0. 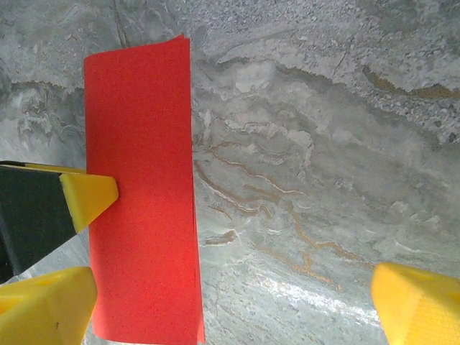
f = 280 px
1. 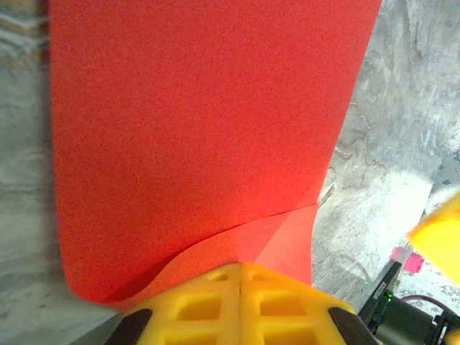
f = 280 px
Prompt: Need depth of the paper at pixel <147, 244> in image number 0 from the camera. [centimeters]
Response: 19.1 centimetres

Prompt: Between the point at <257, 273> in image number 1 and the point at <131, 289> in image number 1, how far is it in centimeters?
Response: 3.5 centimetres

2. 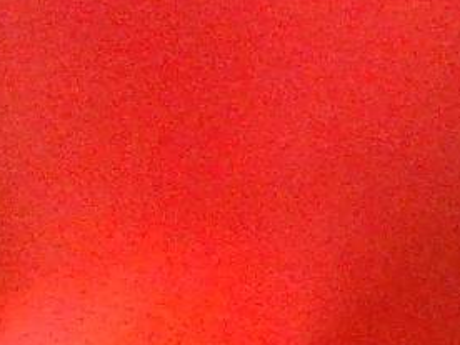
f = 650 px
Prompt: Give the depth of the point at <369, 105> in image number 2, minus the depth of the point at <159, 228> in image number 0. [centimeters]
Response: -11.4 centimetres

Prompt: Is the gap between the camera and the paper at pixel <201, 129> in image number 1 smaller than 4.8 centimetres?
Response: no

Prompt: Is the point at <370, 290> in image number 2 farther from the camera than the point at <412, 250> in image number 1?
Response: no

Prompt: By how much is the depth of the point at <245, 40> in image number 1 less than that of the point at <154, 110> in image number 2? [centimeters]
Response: 2.8 centimetres

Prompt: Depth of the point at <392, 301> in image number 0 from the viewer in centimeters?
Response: 8.4 centimetres

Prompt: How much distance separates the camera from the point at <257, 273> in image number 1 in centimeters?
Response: 8.2 centimetres

